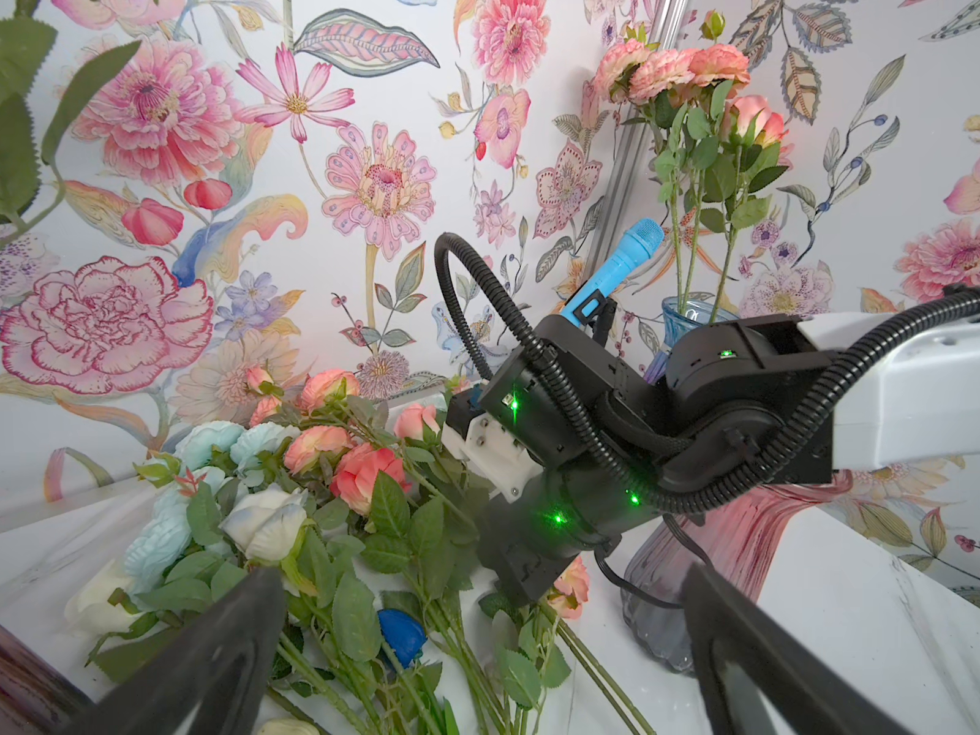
Q1. If a box is put right beside the pink-grey vase at column 741, row 534 on its right-hand side in the picture, is it horizontally closer to the white flower at column 263, row 524 than the pink-grey vase at column 741, row 534 is?
A. no
B. yes
A1. A

Q2. If you stuck a marker halfway between the pink-grey vase at column 741, row 534 and the white flower at column 263, row 524, which side of the marker would the white flower at column 263, row 524 be on, left or right?
A. right
B. left
A2. B

